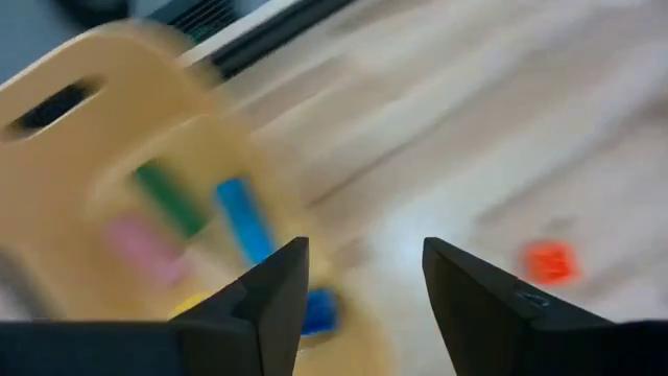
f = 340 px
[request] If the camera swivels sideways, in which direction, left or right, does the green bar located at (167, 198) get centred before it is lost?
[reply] Left
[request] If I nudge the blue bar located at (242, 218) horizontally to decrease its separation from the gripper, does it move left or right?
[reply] Right
